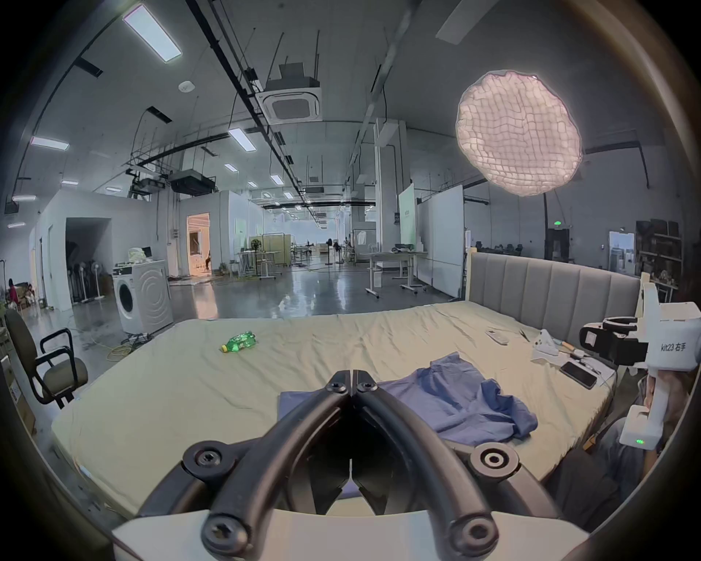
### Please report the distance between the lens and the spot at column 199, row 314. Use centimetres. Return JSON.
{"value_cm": 267}

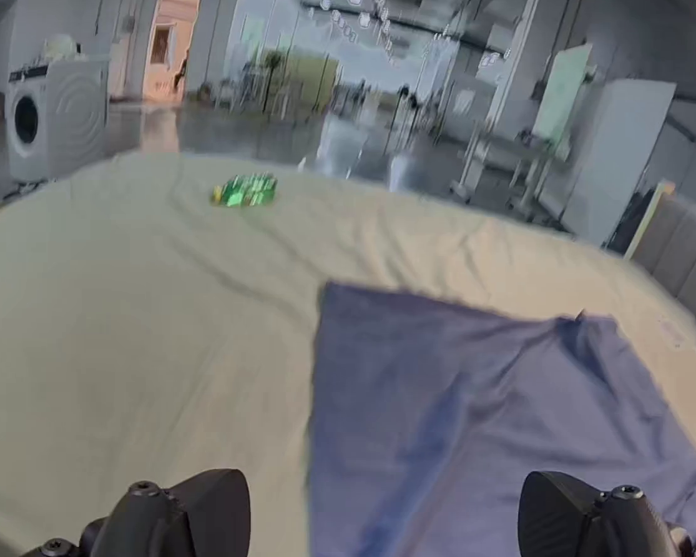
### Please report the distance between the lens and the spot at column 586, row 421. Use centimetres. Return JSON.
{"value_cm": 38}

